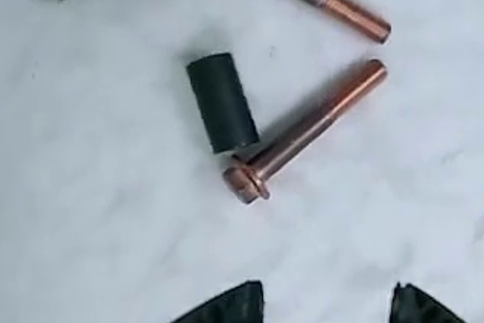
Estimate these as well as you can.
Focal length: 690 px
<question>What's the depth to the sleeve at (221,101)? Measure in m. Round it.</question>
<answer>The depth is 0.24 meters.</answer>
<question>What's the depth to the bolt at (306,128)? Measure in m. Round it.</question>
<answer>The depth is 0.25 meters.</answer>
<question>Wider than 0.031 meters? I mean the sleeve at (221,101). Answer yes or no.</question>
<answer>No.</answer>
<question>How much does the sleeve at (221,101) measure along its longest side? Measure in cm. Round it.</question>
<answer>Somewhere around 3 centimeters.</answer>
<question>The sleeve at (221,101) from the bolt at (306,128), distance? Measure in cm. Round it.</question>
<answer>approx 3 centimeters</answer>
